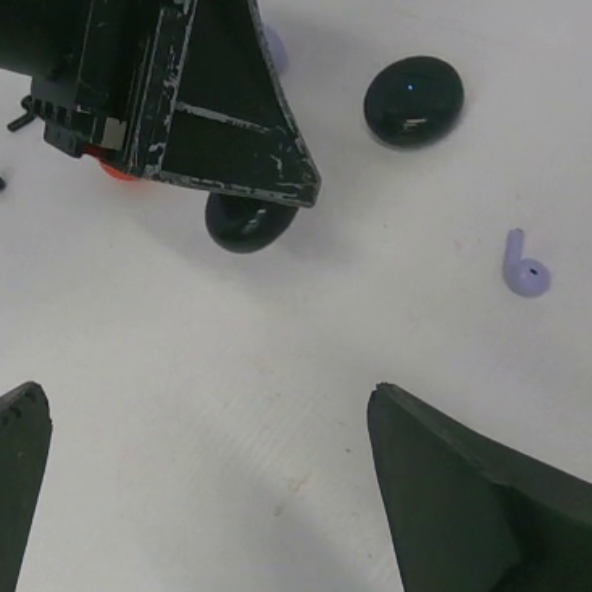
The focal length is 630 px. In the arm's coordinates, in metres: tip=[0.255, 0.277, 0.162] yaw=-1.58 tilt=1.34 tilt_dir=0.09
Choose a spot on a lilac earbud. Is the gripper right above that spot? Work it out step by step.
Lilac earbud: at (526, 275)
Going straight down, the gripper lands at: (339, 496)
Offset right in the picture ≈ 0.090 m
Offset up in the picture ≈ 0.085 m
Picture right, in the arm's axes = (cos(yaw), sin(yaw)) = (cos(-1.58), sin(-1.58)) = (-0.009, -1.000)
Picture up, in the arm's axes = (-sin(yaw), cos(yaw)) = (1.000, -0.009)
Move = offset right × picture right + offset up × picture up = 0.090 × (-0.009, -1.000) + 0.085 × (1.000, -0.009) = (0.084, -0.091) m
Goal = tip + move = (0.255, 0.277) + (0.084, -0.091) = (0.339, 0.186) m
Distance to move = √(0.084² + (-0.091)²) = 0.124 m
Lined up (within 0.02 m)? 0.124 ≥ 0.02, so no
